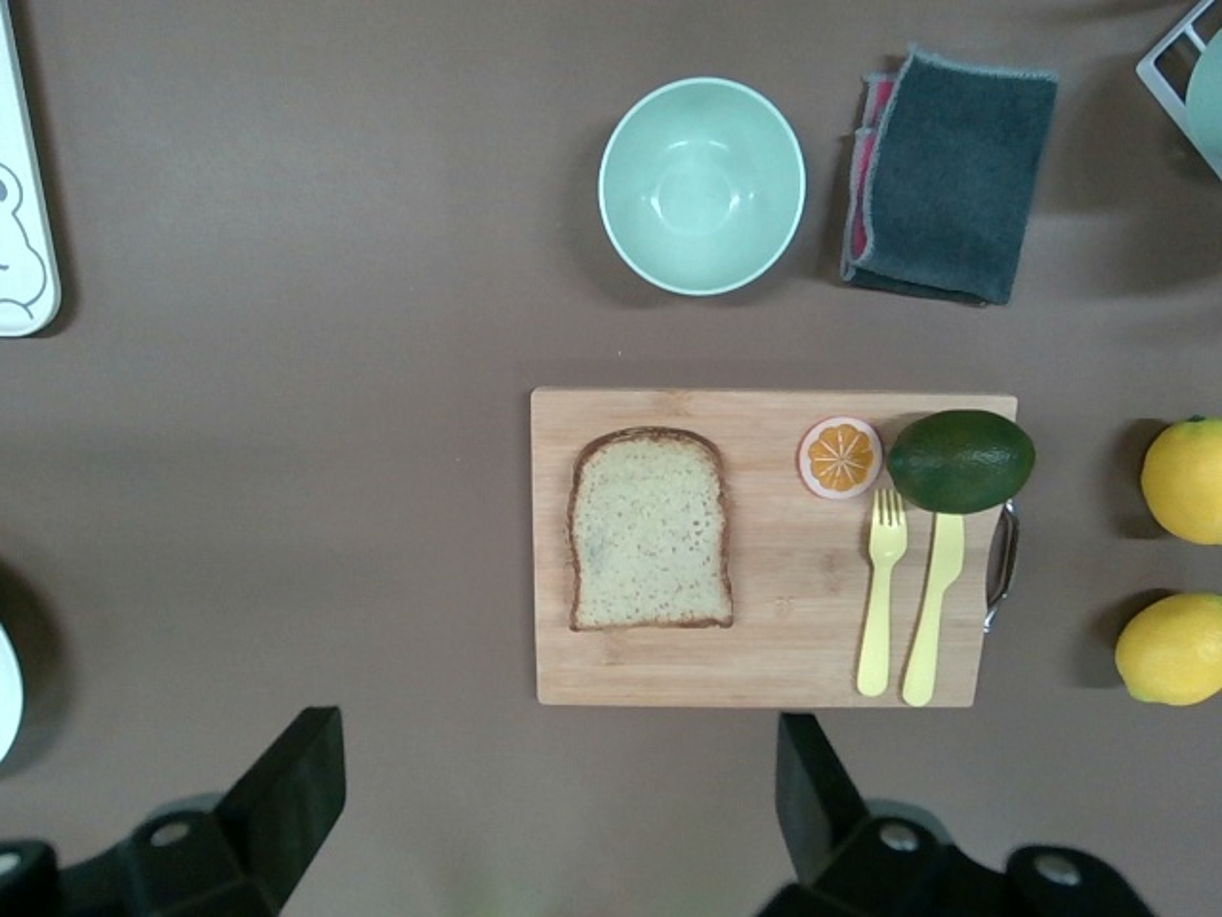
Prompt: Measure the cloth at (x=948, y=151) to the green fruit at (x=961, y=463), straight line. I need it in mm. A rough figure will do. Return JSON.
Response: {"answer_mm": 195}

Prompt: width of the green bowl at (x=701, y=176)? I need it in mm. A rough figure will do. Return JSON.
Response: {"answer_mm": 119}

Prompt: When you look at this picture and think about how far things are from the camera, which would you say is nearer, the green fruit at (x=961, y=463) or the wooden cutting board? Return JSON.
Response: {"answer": "green fruit"}

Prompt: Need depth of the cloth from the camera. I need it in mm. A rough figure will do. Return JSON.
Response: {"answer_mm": 457}

